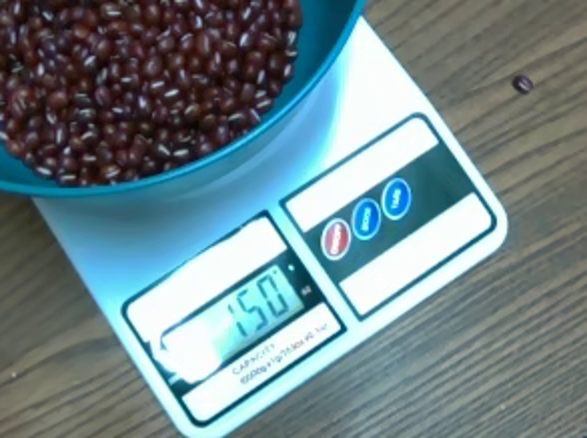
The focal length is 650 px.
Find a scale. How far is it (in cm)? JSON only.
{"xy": [249, 275], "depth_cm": 25.0}
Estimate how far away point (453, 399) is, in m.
0.257
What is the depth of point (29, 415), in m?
0.261
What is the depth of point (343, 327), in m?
0.249
